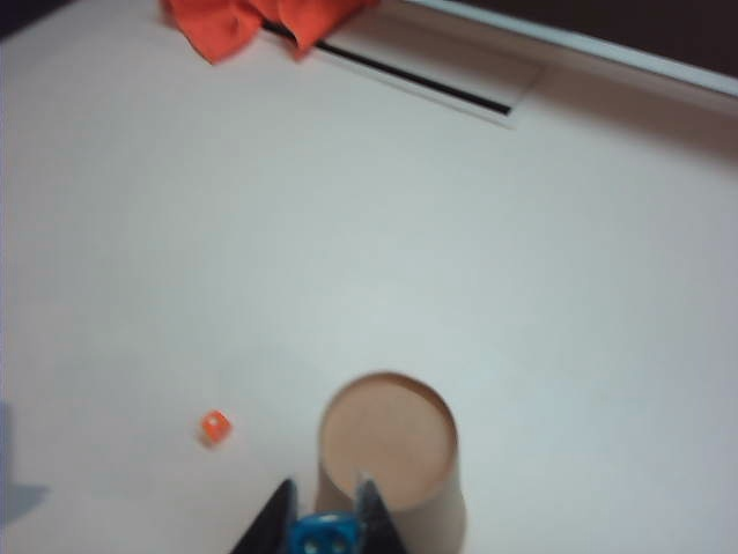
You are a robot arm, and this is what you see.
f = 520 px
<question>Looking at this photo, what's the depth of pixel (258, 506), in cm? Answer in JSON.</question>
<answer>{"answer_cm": 27.1}</answer>
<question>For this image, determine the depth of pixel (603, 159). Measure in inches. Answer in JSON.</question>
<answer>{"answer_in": 16.9}</answer>
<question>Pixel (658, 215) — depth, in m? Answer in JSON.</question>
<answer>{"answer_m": 0.390}</answer>
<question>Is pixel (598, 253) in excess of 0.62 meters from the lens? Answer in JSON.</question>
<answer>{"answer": false}</answer>
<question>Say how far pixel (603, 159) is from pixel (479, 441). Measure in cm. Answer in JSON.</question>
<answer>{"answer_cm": 26.8}</answer>
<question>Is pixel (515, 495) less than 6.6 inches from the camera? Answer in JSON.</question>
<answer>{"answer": false}</answer>
